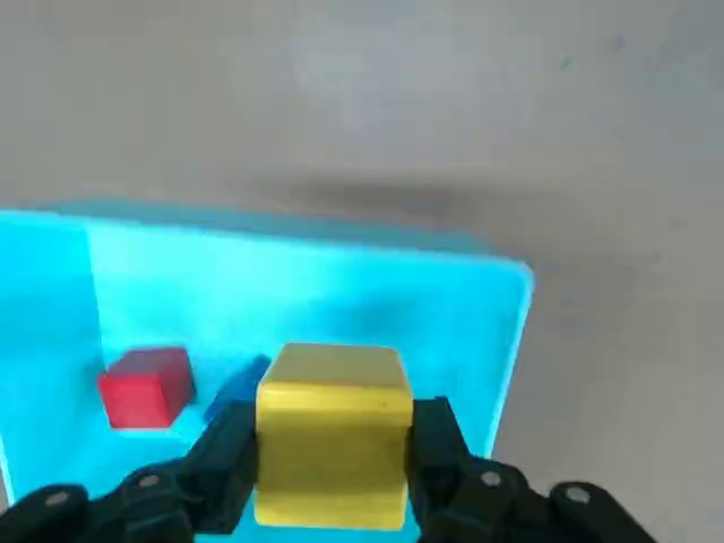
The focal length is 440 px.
line length the spot at pixel (619, 472) to the yellow block at (332, 453) (cm): 37.6
distance from the spot at pixel (622, 457) to the spot at pixel (265, 402) (cm): 38.6
camera distance difference the spot at pixel (620, 432) vs the yellow block at (332, 453) (cm): 25.0
Euclidean distance the spot at pixel (139, 218) to the spot at pixel (118, 23) (cm): 14.8
nearest to cam (the spot at pixel (139, 218)|the spot at pixel (429, 386)): spot at pixel (139, 218)
Distance (the spot at pixel (620, 432), the spot at pixel (429, 386)) (cm): 17.3
closest to lens, the spot at pixel (622, 457) or the spot at pixel (118, 23): spot at pixel (118, 23)
